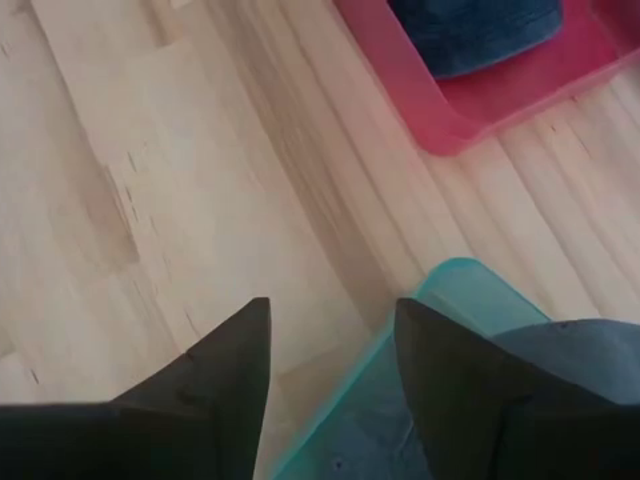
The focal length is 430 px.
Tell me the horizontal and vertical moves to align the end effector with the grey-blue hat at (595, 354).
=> 4.2 inches right, then 1.7 inches down.
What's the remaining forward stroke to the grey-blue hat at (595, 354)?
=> 1.8 inches.
